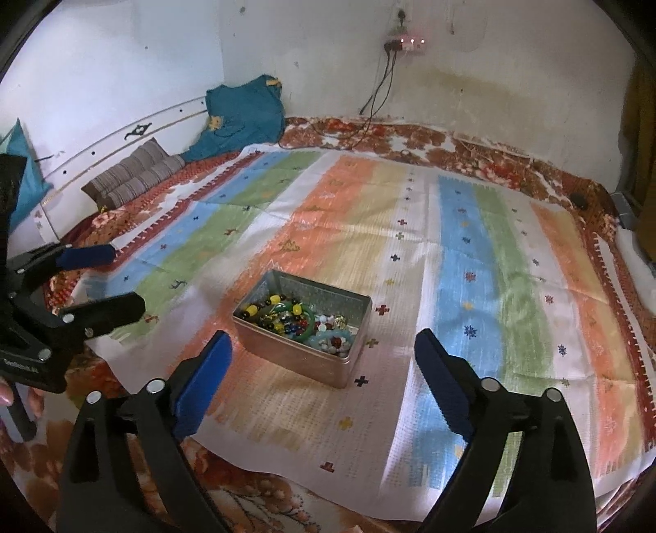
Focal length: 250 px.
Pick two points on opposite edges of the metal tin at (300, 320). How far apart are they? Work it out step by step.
Real span ≈ 11.1 cm
Endpoints: (284, 367), (315, 281)
Span in pixels = √((315 - 284)² + (367 - 281)²) = 91 px
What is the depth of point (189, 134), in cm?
96.5
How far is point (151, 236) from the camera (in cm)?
49.3
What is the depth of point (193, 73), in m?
0.850
